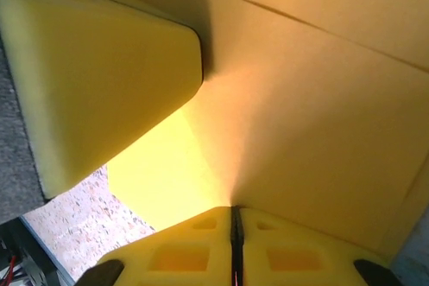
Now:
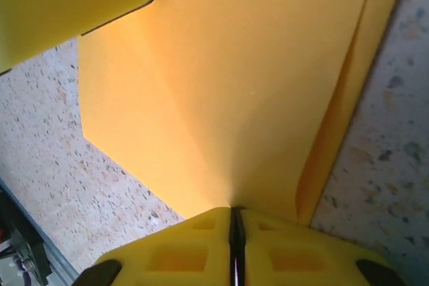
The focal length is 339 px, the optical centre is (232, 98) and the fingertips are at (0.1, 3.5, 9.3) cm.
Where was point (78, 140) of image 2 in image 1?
[103, 190]
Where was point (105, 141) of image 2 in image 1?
[132, 200]
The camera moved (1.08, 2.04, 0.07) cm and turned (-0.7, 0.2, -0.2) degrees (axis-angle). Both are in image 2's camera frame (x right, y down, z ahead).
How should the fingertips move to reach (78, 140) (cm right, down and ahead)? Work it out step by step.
Match in image 1: (103, 190)
Lens distortion: small
Without the rotation = (103, 190) rotated by (0.7, -0.2, 0.2) degrees = (102, 185)
Shift in y = 185 − 140 = 45 px
Pixels from centre = 185 − 98 = 87 px
Depth = (focal length × move down − pixels from centre × move ahead) / shift = (339 × 2.04 − 87 × 0.07) / 45 = (691.56 − 6.09) / 45 = 685.47 / 45 = 15.2 cm
Right of the camera = (x − centre x) × depth / focal length = (78 − 232) × 15.2 / 339 = -6.9 cm
Down from the camera = (y − centre y) × depth / focal length = (140 − 98) × 15.2 / 339 = 1.9 cm
Offset = (right, down, depth) − fingertips = (-6.9, 1.9, 15.2) − (0.1, 3.5, 9.3) = (-7.0, -1.6, 5.9) cm
Is that point where the fingertips would close? no
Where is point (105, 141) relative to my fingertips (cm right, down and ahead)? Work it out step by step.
Match in image 1: (132, 200)
Lens distortion: small
Without the rotation = (132, 200) rotated by (0.7, -0.2, 0.2) degrees = (131, 195)
Shift in y = 195 − 141 = 54 px
Pixels from centre = 195 − 98 = 97 px
Depth = (focal length × move down − pixels from centre × move ahead) / shift = (339 × 2.04 − 97 × 0.07) / 54 = (691.56 − 6.79) / 54 = 684.77 / 54 = 12.7 cm
Right of the camera = (x − centre x) × depth / focal length = (105 − 232) × 12.7 / 339 = -4.8 cm
Down from the camera = (y − centre y) × depth / focal length = (141 − 98) × 12.7 / 339 = 1.6 cm
Offset = (right, down, depth) − fingertips = (-4.8, 1.6, 12.7) − (0.1, 3.5, 9.3) = (-4.9, -1.9, 3.4) cm
Is that point where the fingertips would close? no
